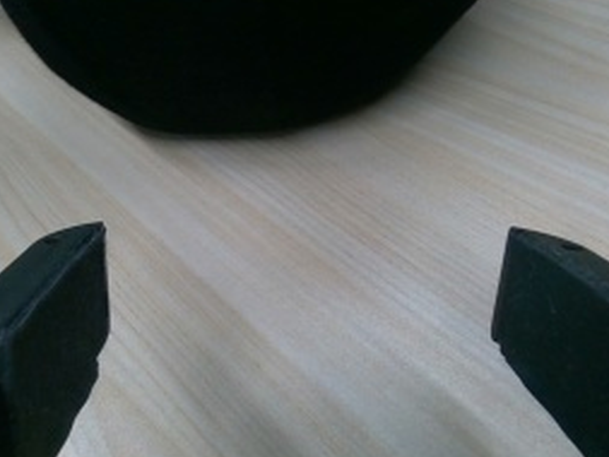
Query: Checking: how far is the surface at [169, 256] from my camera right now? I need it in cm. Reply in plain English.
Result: The surface at [169, 256] appears at a camera distance of 15.3 cm.
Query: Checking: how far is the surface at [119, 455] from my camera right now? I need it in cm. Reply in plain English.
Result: The surface at [119, 455] appears at a camera distance of 12.1 cm.
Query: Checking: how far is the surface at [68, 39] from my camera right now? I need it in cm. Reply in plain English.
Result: The surface at [68, 39] appears at a camera distance of 14.0 cm.
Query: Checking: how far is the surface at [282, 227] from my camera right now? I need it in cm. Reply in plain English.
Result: The surface at [282, 227] appears at a camera distance of 15.7 cm.
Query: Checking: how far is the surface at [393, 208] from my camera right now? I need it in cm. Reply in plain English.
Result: The surface at [393, 208] appears at a camera distance of 15.8 cm.
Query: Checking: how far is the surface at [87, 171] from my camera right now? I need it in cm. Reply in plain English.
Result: The surface at [87, 171] appears at a camera distance of 17.7 cm.
